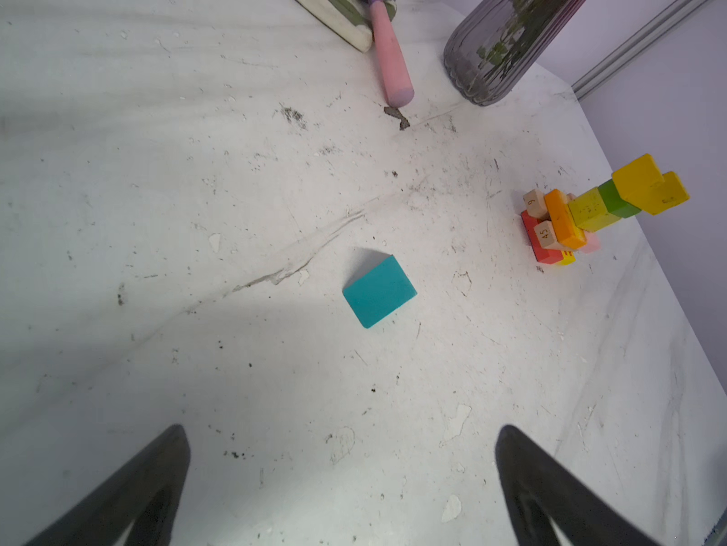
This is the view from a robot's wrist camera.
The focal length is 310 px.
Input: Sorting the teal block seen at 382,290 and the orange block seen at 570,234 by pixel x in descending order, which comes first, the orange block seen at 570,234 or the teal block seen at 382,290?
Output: the orange block
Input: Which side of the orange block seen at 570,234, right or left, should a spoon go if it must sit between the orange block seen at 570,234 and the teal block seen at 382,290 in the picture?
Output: left
